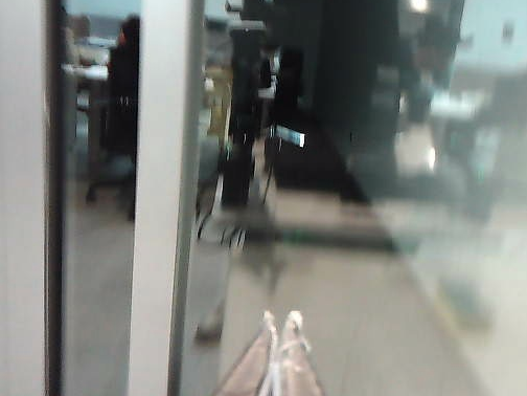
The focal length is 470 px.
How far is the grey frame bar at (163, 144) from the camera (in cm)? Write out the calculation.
Actual size ≈ 4.7 cm
Edges: (140, 144), (197, 146)
Size in the image = sqrt((197 - 140)^2 + (146 - 144)^2) = 57 px
Distance = focal length * actual size / size in the image = 470 * 4.7 / 57 = 38.8 cm
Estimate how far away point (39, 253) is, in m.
0.442
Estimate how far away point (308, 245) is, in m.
1.037
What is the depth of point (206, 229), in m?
1.050
